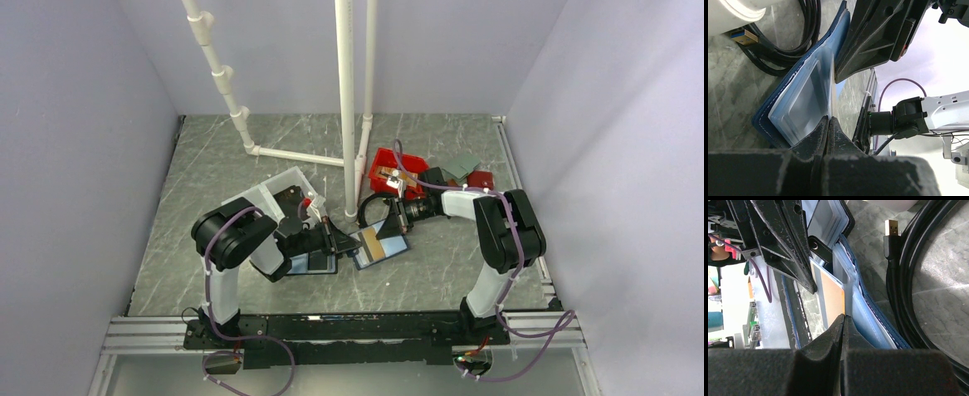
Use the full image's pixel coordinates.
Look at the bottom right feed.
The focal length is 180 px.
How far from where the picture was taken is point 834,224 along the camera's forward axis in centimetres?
22.4

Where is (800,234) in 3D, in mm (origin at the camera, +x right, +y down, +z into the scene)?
(-36, -61, 173)

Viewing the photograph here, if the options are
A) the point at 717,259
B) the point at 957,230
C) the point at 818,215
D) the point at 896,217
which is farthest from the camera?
the point at 717,259

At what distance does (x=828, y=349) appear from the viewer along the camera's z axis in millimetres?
77

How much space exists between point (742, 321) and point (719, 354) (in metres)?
2.93

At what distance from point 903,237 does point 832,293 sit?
2.97 inches

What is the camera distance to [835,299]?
0.14 meters

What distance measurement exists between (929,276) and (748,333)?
106.0cm

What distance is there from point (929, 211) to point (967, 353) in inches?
4.04

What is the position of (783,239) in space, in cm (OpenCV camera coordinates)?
(-5.1, -5.5, 16.9)

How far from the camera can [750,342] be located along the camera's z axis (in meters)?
0.95

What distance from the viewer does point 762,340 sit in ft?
2.52

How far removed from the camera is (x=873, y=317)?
0.13 m

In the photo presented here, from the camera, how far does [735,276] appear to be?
2890 millimetres

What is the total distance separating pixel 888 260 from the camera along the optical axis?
0.14 metres

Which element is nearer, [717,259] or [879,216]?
[879,216]

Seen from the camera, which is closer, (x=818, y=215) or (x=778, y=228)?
(x=778, y=228)
